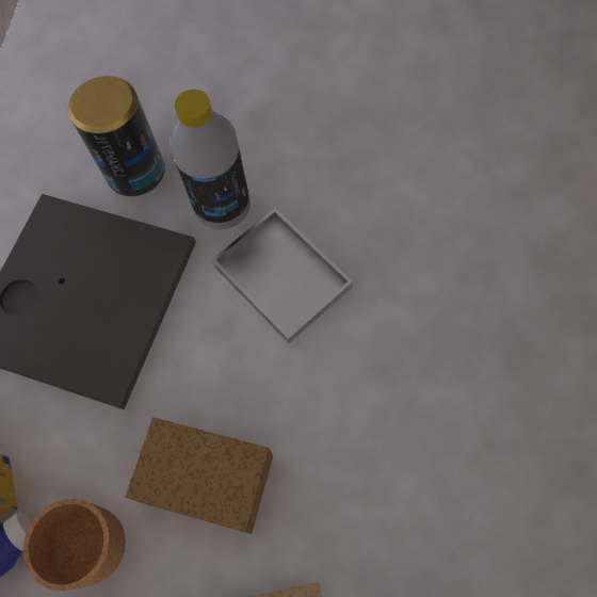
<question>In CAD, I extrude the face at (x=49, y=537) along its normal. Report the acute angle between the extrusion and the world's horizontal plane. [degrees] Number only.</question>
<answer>3</answer>
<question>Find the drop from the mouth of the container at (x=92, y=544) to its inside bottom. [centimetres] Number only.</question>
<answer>4.9</answer>
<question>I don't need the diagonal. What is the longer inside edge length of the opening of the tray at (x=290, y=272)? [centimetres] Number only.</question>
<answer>10.9</answer>
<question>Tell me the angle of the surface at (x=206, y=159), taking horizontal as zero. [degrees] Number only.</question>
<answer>62</answer>
